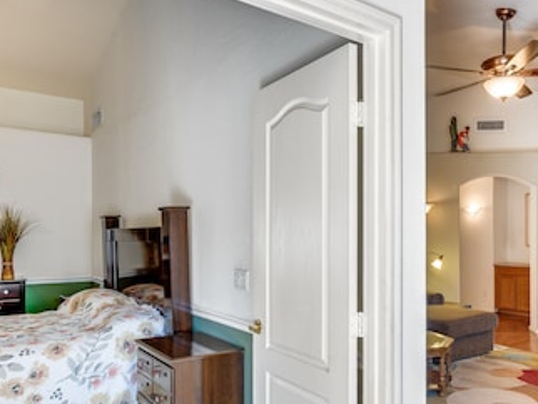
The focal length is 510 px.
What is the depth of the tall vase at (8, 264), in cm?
534.8
